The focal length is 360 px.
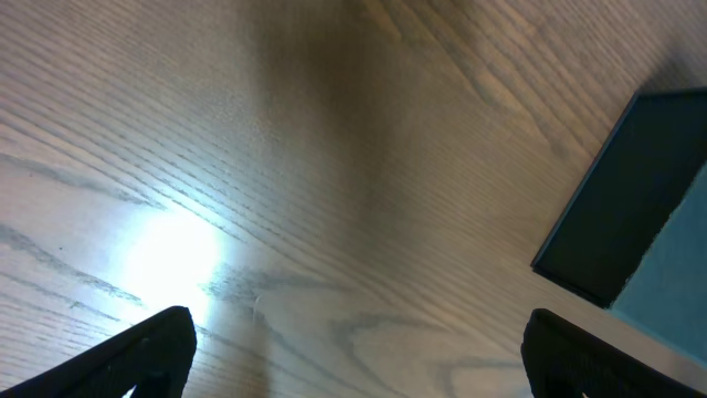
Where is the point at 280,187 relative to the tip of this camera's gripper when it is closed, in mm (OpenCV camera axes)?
(-53, -43, 159)

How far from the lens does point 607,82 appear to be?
30.5cm

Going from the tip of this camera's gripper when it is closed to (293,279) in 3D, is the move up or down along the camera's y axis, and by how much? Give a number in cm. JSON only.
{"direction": "down", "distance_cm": 2.6}

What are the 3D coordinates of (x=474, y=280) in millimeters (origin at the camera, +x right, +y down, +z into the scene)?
(104, 70, 315)

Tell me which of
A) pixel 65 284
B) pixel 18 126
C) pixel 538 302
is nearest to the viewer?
pixel 18 126

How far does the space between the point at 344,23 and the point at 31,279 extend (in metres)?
0.263

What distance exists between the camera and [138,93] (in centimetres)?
22.0

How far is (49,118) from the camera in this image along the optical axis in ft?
0.693

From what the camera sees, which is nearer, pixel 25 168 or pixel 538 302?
pixel 25 168

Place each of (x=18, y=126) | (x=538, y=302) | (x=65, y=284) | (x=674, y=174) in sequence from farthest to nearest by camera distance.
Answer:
(x=538, y=302) → (x=674, y=174) → (x=65, y=284) → (x=18, y=126)

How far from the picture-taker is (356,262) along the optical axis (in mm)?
283

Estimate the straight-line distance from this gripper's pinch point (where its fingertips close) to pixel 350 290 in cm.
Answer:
19.5

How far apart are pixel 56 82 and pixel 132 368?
0.216 metres

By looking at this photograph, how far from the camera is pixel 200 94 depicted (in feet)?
0.750

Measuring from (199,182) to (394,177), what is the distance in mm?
139

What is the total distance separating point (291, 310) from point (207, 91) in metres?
0.169

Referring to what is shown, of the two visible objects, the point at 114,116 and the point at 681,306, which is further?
the point at 681,306

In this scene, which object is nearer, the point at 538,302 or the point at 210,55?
the point at 210,55

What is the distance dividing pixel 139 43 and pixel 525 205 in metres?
0.310

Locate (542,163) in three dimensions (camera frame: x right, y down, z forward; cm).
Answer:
(16.0, -3.2, 30.6)

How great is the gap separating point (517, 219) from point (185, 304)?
27.6 centimetres

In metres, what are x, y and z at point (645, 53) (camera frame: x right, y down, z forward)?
(0.252, -0.128, 0.309)

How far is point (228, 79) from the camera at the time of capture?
231 mm

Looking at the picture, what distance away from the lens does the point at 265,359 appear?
28.2 cm

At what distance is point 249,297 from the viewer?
267mm

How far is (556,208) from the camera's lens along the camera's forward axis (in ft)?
1.054

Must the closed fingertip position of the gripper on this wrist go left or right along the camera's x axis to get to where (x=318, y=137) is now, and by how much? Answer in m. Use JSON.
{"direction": "left", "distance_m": 0.025}
